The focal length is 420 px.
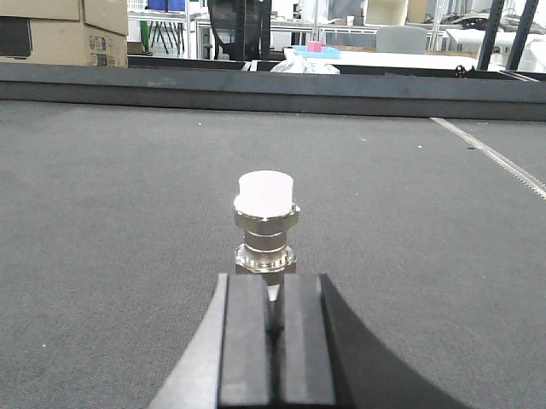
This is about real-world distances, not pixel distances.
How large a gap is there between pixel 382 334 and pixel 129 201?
1.032ft

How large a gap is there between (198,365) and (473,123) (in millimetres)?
885

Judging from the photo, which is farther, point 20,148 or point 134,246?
point 20,148

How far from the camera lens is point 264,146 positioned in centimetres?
68.1

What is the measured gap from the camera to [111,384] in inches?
10.02

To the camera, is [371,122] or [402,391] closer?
[402,391]

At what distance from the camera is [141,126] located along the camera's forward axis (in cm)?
75.1

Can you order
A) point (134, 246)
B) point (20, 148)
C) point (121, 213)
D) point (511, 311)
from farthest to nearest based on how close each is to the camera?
1. point (20, 148)
2. point (121, 213)
3. point (134, 246)
4. point (511, 311)

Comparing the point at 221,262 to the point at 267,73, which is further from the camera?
the point at 267,73

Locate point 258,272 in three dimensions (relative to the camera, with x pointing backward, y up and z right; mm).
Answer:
(-303, -59, -10)

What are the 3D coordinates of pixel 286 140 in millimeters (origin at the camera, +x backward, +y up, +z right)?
(-713, 86, 23)

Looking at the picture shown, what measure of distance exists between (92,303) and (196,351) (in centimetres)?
27.2

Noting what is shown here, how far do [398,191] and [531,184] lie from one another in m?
0.190

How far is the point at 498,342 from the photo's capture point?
0.297 meters

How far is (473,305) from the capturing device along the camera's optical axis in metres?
0.332

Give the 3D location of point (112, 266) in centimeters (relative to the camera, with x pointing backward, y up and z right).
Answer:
(-36.7, -6.6, -13.9)

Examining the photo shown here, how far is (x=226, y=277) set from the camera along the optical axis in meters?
0.106

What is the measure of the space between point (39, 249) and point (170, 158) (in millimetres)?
256

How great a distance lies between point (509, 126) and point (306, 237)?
2.056 feet

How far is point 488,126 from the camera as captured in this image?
829 millimetres

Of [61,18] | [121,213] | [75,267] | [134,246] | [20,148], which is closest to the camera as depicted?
[75,267]

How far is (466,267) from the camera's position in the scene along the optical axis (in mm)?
380

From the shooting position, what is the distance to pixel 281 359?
0.272 feet
